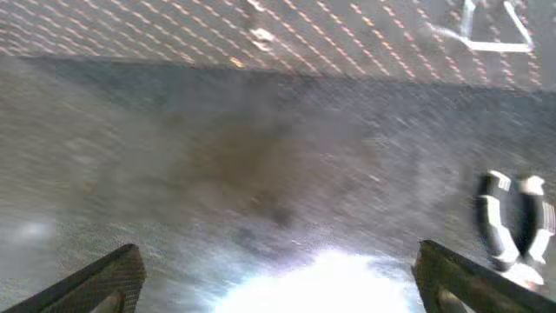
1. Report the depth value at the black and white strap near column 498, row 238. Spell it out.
Two hundred sixty-five millimetres
